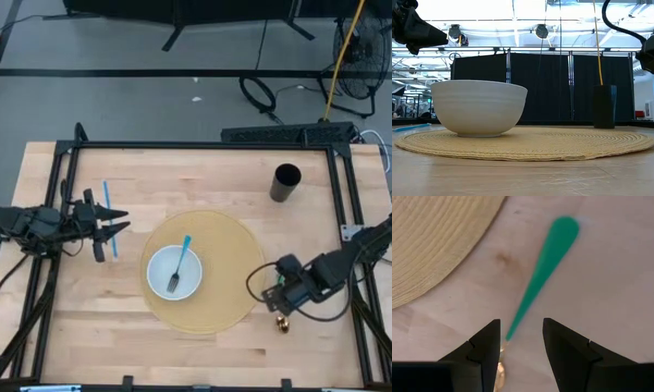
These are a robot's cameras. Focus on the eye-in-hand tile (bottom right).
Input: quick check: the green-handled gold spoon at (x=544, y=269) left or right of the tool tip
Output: right
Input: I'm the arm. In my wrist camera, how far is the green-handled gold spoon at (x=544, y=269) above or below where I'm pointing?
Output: 1.2 in up
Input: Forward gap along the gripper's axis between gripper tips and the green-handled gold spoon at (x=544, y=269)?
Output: about 0.9 in
